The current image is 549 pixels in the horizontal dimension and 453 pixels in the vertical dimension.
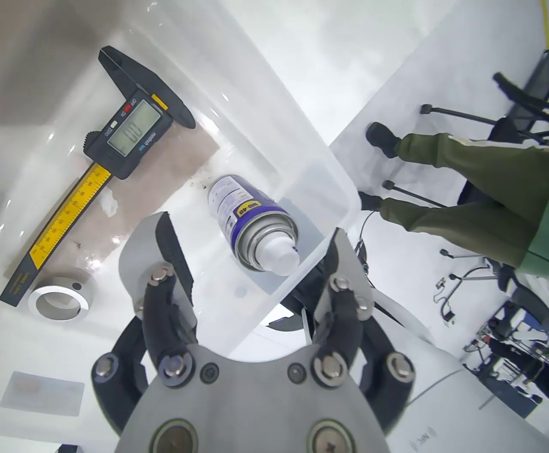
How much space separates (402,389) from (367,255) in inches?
60.50

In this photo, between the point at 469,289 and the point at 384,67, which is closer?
the point at 384,67

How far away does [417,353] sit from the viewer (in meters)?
0.310

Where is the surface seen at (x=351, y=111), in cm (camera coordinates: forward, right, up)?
(21.2, 9.7, 12.4)

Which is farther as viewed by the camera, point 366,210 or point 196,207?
point 366,210

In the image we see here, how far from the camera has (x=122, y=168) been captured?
0.149 meters

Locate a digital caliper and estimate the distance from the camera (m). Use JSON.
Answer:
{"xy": [108, 163], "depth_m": 0.144}

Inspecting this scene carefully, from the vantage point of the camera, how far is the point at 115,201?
17.0 cm

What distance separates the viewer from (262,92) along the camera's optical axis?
17.7cm

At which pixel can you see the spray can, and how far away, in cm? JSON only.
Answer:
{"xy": [253, 222], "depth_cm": 11.8}

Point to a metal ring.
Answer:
(59, 297)

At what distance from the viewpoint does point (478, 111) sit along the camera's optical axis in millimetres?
1274

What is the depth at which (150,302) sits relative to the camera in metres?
0.080

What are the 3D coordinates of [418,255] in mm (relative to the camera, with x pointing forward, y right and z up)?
(1657, 1320, -217)

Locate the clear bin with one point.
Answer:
(274,142)

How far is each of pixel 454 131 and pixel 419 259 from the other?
0.997 meters

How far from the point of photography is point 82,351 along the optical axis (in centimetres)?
22.1

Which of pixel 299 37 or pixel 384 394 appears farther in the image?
pixel 299 37

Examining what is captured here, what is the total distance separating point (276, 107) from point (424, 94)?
1.420 m

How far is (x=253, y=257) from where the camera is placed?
0.119 metres

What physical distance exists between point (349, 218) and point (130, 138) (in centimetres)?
16.5
